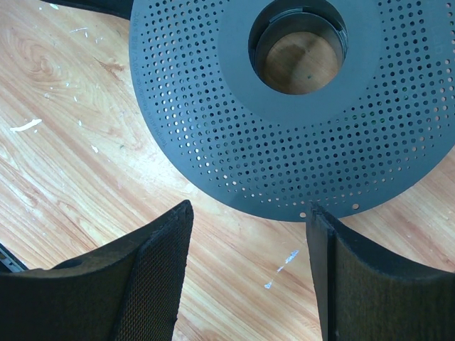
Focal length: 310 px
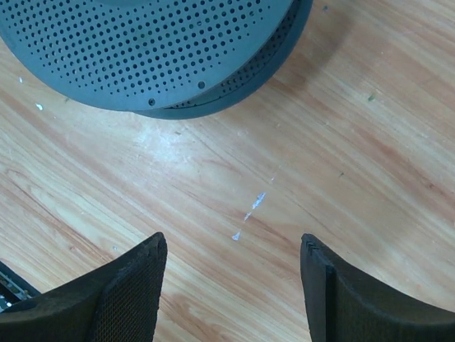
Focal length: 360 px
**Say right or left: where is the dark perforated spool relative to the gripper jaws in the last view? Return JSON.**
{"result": "left"}

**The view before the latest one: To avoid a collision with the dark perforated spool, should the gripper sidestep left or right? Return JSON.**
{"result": "left"}

